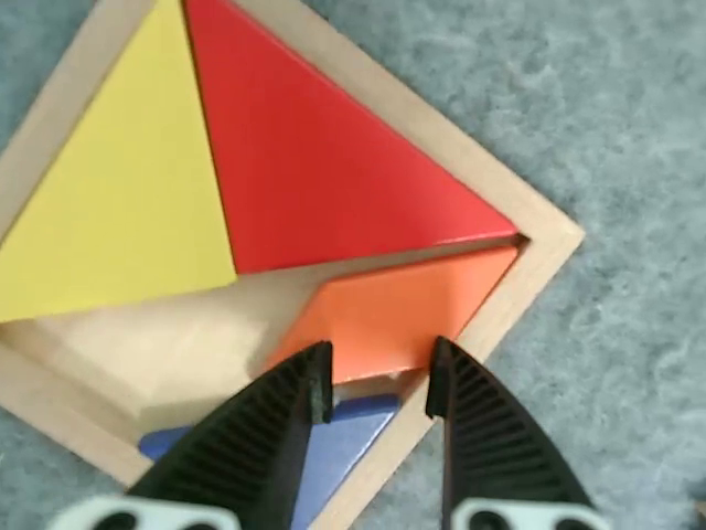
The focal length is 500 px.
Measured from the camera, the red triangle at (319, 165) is 0.12 meters away.
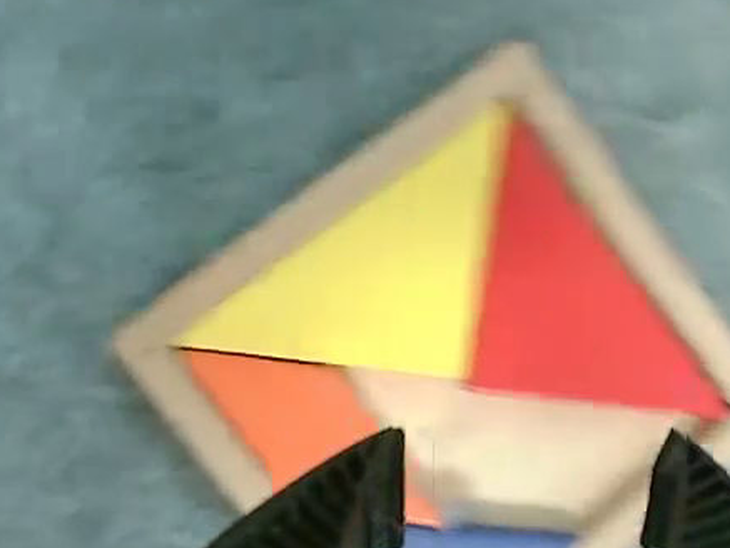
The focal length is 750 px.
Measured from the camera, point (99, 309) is 0.19 meters away.
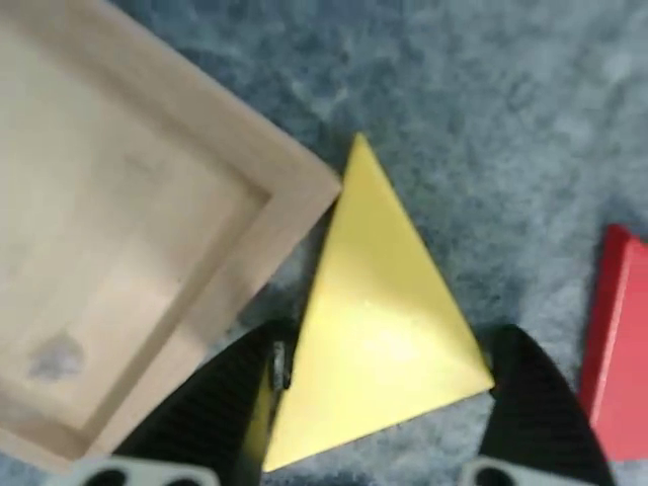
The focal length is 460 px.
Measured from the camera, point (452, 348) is 0.10 meters away.
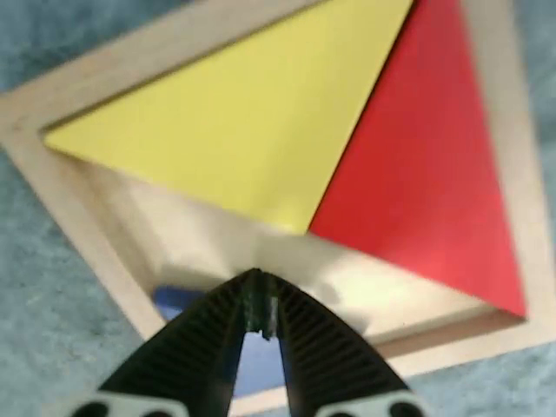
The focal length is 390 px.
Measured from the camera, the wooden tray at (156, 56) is 0.09 meters away.
